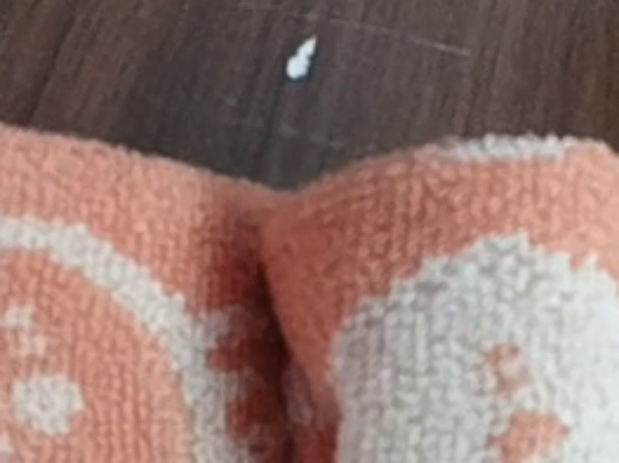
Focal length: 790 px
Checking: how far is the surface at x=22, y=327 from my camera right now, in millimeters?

Depth: 75 millimeters.

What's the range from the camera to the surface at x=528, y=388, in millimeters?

The camera is 70 millimeters from the surface at x=528, y=388.

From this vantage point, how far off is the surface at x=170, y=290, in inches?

That's 3.3 inches.

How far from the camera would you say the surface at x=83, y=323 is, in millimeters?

It's roughly 78 millimeters from the lens.

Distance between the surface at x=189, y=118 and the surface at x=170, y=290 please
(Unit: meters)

Approximately 0.037 meters.

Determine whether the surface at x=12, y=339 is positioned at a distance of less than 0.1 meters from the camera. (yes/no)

Yes.

